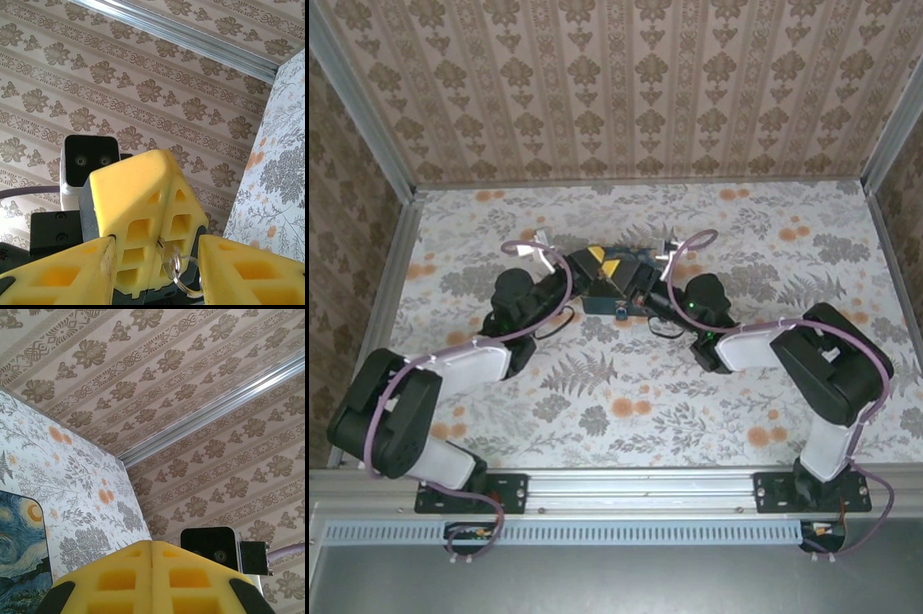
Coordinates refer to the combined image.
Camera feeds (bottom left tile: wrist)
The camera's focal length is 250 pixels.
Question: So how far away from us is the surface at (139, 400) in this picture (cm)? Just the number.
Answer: 67.1

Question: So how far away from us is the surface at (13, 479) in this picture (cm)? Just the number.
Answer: 35.8

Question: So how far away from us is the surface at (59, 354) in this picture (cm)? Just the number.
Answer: 46.4

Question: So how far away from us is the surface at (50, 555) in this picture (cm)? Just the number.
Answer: 35.1

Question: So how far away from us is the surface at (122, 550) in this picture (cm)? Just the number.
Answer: 8.2

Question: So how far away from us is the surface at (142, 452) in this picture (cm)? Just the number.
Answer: 87.1

